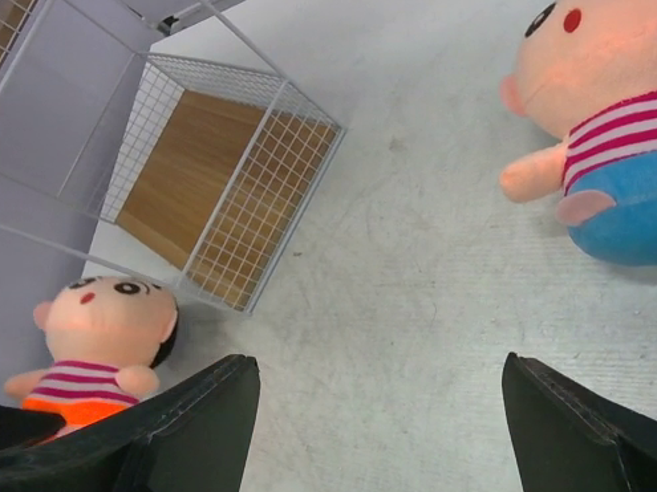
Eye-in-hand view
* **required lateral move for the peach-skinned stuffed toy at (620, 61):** Right
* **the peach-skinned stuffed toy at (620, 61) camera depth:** 25.7 cm
